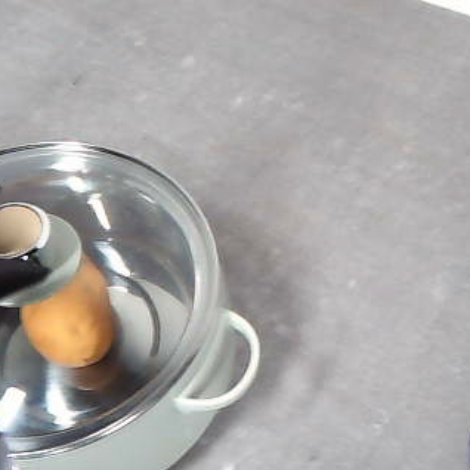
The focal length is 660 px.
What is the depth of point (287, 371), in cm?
54.9
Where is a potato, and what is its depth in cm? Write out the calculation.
Pixel: (68, 322)
Endpoints: (40, 352), (108, 294)
Apparent size = sqrt((108 - 40)^2 + (352 - 294)^2) = 89 px
True size ≈ 6.3 cm
Distance = focal length * true size / apparent size = 660 * 6.3 / 89 = 46.7 cm
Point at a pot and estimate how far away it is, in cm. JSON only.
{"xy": [200, 382], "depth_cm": 42.5}
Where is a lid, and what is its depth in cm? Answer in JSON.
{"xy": [126, 235], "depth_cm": 51.8}
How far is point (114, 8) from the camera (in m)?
0.769
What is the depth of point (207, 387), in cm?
43.2
